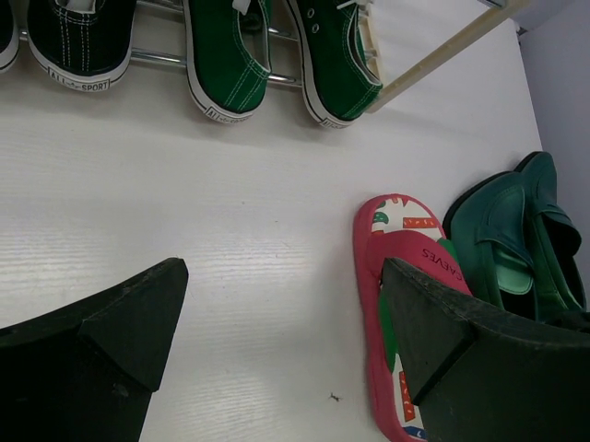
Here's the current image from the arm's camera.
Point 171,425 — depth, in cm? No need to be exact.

Depth: 28 centimetres.

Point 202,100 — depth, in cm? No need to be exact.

Depth: 31 centimetres.

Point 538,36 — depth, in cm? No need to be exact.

Depth: 73 centimetres.

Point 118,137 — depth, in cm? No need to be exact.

Depth: 31 centimetres.

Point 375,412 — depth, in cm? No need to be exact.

Depth: 36 centimetres.

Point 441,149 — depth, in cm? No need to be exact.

Depth: 52 centimetres.

